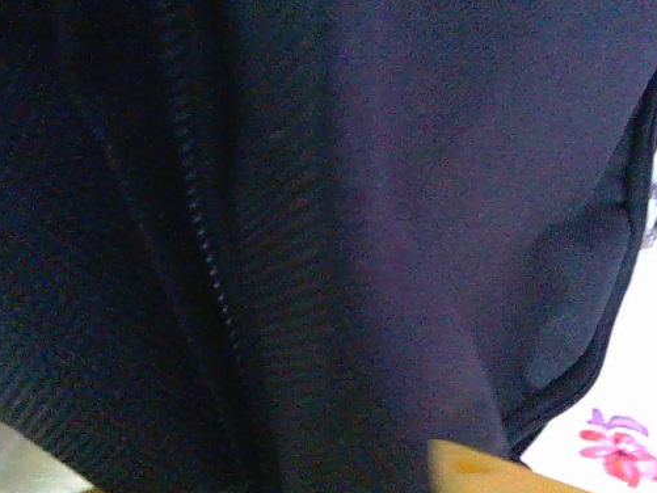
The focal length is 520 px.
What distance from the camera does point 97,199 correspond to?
65 mm

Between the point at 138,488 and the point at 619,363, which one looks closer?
the point at 138,488

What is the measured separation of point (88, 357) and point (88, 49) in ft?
0.124

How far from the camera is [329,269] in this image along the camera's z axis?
0.211 ft

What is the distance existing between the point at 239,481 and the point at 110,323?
0.091 feet

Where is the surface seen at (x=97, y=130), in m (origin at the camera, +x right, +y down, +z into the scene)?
(-0.029, -0.014, 0.065)

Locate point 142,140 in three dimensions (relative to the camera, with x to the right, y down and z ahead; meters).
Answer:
(-0.023, -0.013, 0.065)

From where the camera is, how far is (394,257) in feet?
0.234

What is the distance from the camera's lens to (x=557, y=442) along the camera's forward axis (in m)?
0.673

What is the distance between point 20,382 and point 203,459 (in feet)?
0.083

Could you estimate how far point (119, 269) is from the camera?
6.6 cm

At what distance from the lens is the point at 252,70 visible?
61 mm

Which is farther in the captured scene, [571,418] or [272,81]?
[571,418]

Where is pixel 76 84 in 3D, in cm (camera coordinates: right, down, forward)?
(-3.1, -2.0, 6.4)

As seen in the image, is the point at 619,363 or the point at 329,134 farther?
the point at 619,363

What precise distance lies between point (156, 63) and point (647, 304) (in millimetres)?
796

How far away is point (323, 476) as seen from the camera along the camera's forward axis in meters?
0.067

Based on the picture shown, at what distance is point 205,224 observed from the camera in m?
0.066

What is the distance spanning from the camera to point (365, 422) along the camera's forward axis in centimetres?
6.7

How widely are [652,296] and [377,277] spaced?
77.8 cm

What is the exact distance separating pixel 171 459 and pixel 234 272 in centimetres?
2.7
